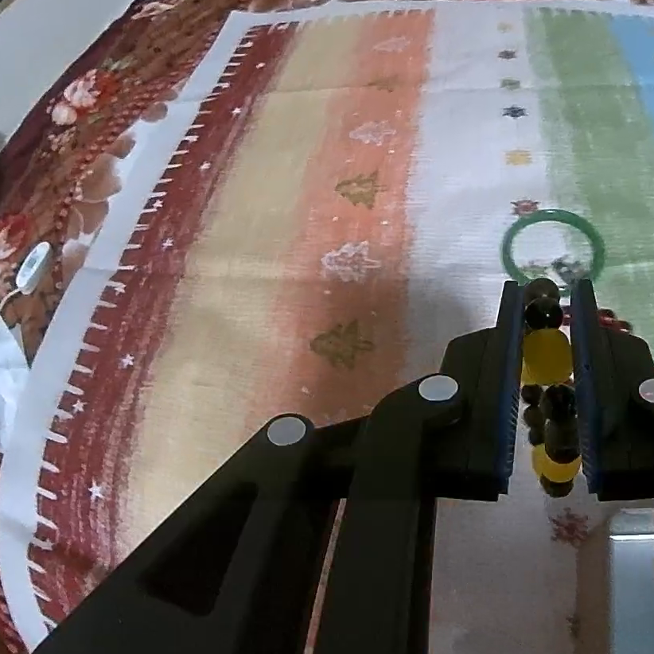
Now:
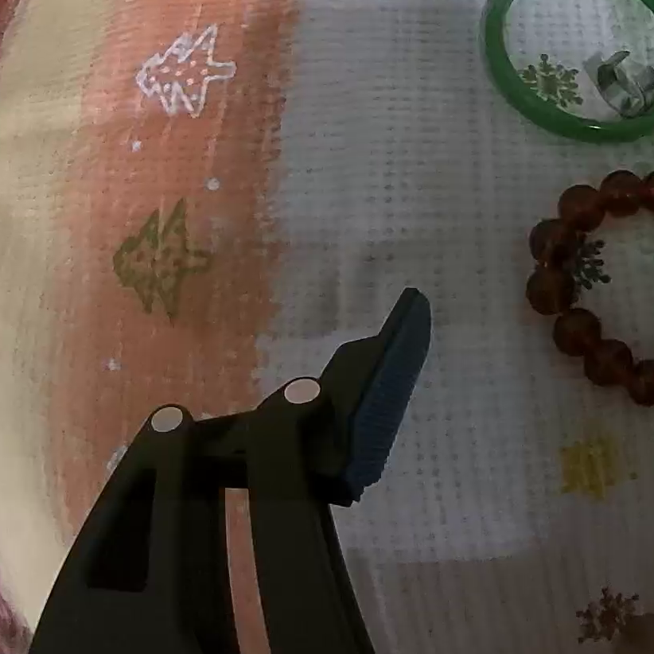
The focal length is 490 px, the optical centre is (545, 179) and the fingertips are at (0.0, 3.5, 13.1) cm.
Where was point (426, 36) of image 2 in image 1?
[476, 253]
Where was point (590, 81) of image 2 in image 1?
[554, 270]
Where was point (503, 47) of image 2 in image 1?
[511, 257]
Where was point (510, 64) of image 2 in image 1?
[515, 265]
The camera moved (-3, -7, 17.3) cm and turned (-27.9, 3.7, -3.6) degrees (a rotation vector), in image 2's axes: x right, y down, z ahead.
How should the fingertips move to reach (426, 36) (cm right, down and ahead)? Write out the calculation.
Match in image 1: (476, 253)
Lens distortion: too large to triangulate
Depth by eye ≈ 15.5 cm
Right of the camera ≈ -4.0 cm
Down from the camera ≈ -4.8 cm
Offset = (right, down, depth) − fingertips = (-4.0, -4.8, 15.5) − (0.0, 3.5, 13.1) = (-4.0, -8.3, 2.4) cm
If I closed now, would that point be between the fingertips? no
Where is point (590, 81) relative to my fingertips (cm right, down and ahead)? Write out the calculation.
Match in image 1: (554, 270)
Lens distortion: small
With the camera's turn undone = (554, 270) rotated by (27.9, -3.7, 3.6) degrees = (523, 25)
Disparity in x = 523 − 590 = -67 px
Pixels from centre = 523 − 545 = -22 px
Depth = (focal length × move right − pixels from centre × move ahead) / disparity = (490 × (-3) − (-22) × 17.3) / (-67) = (-1470 − (-380.6)) / (-67) = -1089.4 / (-67) = 16.3 cm
Right of the camera = (x − centre x) × depth / focal length = (590 − 545) × 16.3 / 490 = 1.5 cm
Down from the camera = (y − centre y) × depth / focal length = (81 − 179) × 16.3 / 490 = -3.3 cm
Offset = (right, down, depth) − fingertips = (1.5, -3.3, 16.3) − (0.0, 3.5, 13.1) = (1.5, -6.8, 3.2) cm
If I closed now, would that point be between the fingertips? no
